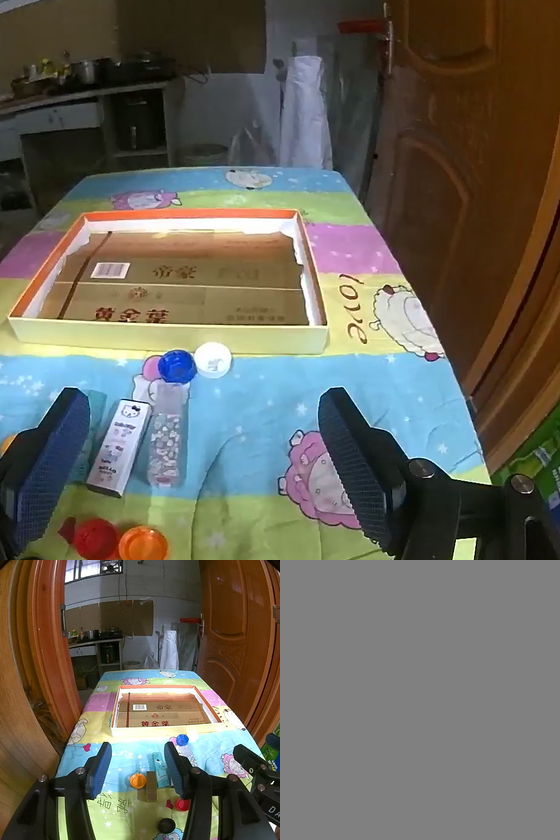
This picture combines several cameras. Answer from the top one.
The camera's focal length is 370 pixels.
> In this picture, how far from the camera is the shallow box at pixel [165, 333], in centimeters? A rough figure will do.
roughly 30 centimeters
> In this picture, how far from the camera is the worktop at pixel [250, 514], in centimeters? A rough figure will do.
roughly 20 centimeters
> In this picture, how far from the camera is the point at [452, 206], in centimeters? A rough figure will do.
roughly 75 centimeters
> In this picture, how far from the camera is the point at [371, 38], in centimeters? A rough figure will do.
roughly 122 centimeters
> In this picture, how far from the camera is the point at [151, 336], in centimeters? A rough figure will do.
roughly 30 centimeters
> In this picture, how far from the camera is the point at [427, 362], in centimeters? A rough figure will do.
roughly 33 centimeters
